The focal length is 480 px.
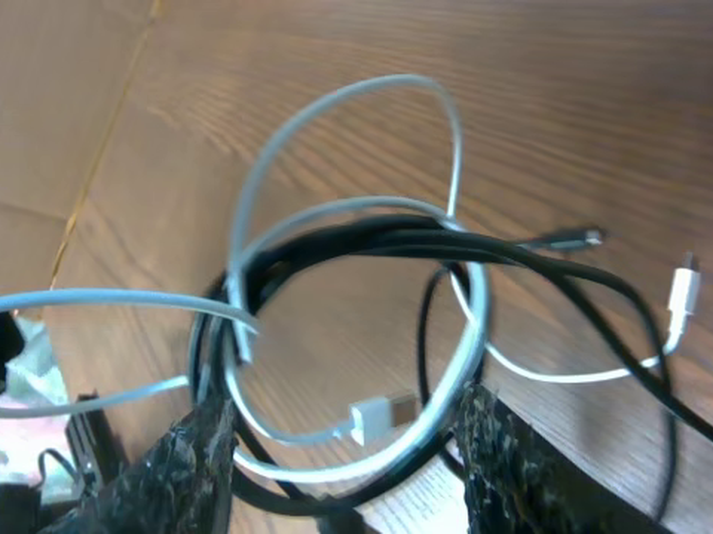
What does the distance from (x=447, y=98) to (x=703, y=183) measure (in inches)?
6.39

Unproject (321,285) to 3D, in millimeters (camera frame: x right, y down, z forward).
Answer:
(-29, 15, 391)

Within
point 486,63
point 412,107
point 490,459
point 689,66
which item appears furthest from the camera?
point 412,107

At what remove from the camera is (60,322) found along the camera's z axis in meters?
0.808

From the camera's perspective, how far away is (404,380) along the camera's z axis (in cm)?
32.0

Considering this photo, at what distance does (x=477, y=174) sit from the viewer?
0.315 meters

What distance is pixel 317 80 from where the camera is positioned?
45.3 centimetres

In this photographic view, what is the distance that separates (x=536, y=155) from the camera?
0.953ft

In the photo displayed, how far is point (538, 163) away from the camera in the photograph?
28.9 cm

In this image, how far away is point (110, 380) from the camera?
0.624 m

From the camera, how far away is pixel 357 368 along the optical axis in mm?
348

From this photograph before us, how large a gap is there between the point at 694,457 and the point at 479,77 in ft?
0.817

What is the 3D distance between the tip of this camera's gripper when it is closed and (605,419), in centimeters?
19.5

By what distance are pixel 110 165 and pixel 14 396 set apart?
0.537 m

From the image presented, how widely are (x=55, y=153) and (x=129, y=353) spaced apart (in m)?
0.452

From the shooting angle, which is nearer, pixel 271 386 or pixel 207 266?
pixel 271 386

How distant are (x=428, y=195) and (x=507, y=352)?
12.1cm

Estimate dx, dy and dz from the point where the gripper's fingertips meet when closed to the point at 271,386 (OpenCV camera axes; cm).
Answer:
(-6.8, 6.7, 31.1)

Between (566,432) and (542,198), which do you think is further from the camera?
(542,198)

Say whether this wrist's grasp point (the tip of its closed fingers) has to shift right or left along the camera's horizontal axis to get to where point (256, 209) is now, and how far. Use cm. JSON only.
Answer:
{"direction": "left", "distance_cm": 9.5}

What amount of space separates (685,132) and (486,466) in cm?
22.9

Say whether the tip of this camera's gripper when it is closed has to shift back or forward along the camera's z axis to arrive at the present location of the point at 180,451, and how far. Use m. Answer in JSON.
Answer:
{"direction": "back", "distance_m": 0.021}

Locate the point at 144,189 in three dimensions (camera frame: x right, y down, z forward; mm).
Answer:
(-306, -113, 681)

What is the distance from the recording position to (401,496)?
0.993ft

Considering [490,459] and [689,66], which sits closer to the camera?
[490,459]

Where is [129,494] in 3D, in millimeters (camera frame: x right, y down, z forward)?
(-29, 29, 59)

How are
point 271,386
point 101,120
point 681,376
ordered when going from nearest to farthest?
point 681,376
point 271,386
point 101,120
